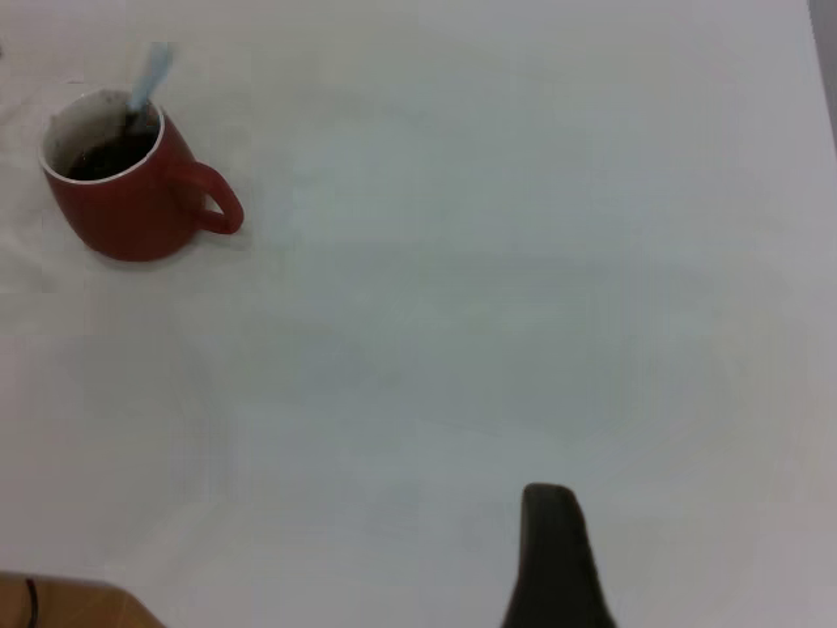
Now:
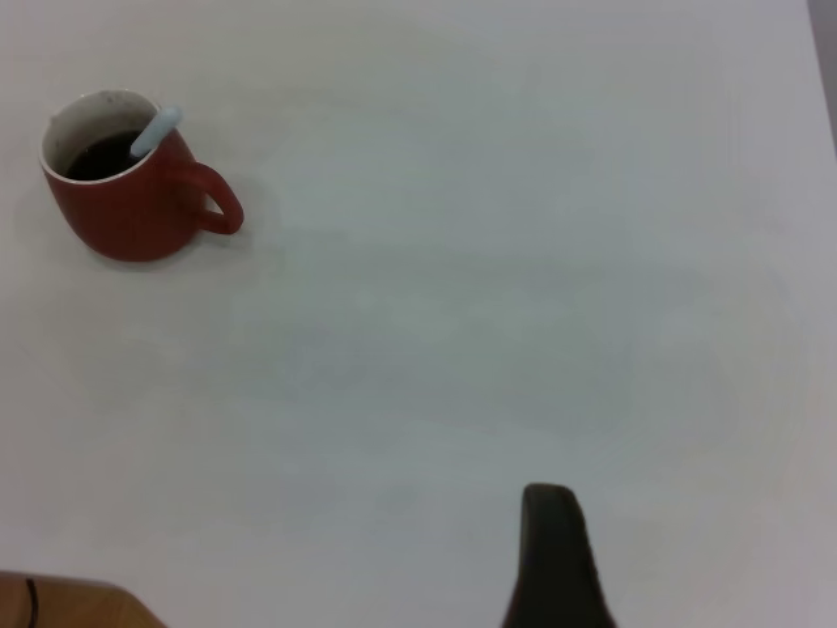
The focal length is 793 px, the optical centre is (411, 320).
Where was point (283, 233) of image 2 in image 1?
[283, 232]
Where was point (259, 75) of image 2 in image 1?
[260, 74]
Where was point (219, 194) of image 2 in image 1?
[218, 193]
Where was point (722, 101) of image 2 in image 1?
[724, 99]
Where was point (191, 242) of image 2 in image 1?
[191, 242]
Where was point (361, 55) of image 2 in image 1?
[362, 54]
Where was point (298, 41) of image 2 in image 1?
[299, 40]
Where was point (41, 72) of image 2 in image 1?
[42, 72]
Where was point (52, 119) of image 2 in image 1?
[53, 118]
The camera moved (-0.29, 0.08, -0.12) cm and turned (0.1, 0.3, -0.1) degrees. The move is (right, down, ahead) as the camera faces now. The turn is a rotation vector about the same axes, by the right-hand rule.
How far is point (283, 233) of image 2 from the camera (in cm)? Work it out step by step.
Same point in image 1: (283, 232)
Lens distortion: small
Corrected for the turn = (283, 232) rotated by (-0.1, -0.3, 0.1) degrees = (279, 233)
Parallax in x = 279 - 283 = -4 px, too small to triangulate
Estimated depth ≈ 59.0 cm
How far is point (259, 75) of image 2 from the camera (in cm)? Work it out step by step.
Same point in image 1: (260, 74)
Lens distortion: small
Corrected for the turn = (260, 74) rotated by (-0.1, -0.3, 0.1) degrees = (256, 75)
Parallax in x = 256 - 259 = -3 px, too small to triangulate
Estimated depth ≈ 66.2 cm
